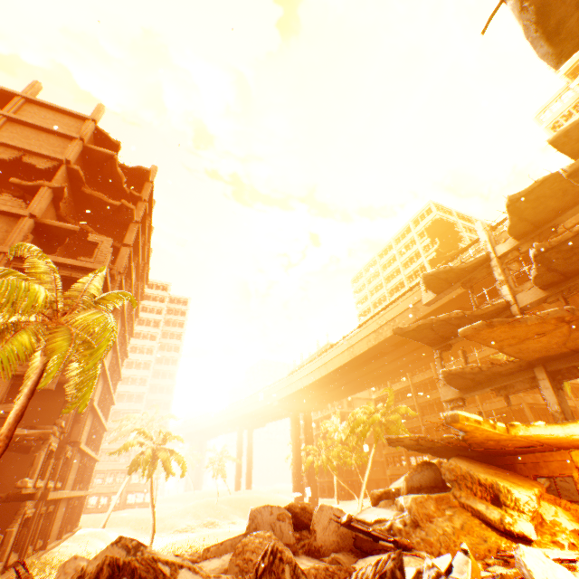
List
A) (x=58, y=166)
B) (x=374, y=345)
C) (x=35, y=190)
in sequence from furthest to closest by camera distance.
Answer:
(x=374, y=345) > (x=58, y=166) > (x=35, y=190)

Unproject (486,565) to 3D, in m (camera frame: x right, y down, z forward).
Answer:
(5.33, 7.48, 7.84)

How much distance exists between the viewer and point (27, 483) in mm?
13898

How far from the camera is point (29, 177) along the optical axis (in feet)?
77.2

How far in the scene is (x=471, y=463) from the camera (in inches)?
435

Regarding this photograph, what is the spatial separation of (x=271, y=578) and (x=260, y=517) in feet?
21.5

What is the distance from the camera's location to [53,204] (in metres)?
22.0

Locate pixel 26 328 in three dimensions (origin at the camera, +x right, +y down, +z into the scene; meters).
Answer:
(-8.74, 1.31, 9.62)

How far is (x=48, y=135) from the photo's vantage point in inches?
926

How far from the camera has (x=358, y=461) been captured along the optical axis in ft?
140

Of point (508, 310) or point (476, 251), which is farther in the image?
point (476, 251)

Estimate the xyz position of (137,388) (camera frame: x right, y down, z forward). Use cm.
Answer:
(-2789, 1823, 5328)

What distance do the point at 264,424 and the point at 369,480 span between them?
97.5ft

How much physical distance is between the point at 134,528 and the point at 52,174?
1734 inches

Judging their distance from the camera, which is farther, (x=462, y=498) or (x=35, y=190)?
(x=35, y=190)

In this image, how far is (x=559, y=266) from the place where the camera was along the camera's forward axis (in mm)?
11289

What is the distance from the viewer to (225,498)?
53.1 metres

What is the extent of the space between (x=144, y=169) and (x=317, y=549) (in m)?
33.5

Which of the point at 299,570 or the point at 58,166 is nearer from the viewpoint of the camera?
the point at 299,570

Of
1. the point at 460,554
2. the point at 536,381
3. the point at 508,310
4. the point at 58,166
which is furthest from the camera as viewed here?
the point at 58,166

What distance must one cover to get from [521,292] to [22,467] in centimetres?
3242

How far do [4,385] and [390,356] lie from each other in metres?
36.2

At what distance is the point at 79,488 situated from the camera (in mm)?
26734
